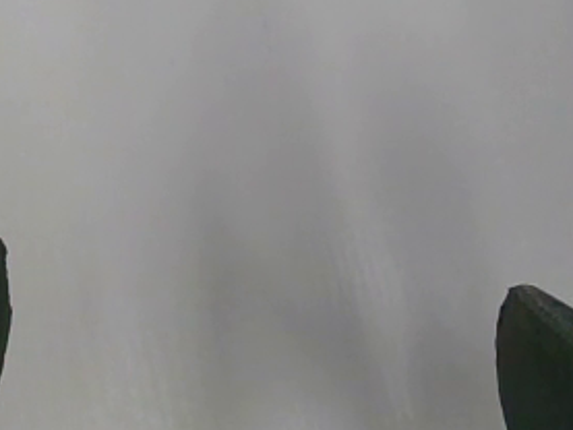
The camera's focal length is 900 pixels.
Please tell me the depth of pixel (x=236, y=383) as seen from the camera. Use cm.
Depth: 24.0 centimetres.
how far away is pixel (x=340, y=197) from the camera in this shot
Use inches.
Roughly 9.4 inches from the viewpoint.
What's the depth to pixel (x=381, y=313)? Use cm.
Pixel (x=381, y=313) sits about 23.4 centimetres away.
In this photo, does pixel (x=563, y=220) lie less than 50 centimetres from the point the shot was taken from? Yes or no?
Yes
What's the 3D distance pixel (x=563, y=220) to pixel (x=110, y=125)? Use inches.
Roughly 5.0 inches.
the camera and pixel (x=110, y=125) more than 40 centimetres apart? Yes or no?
No
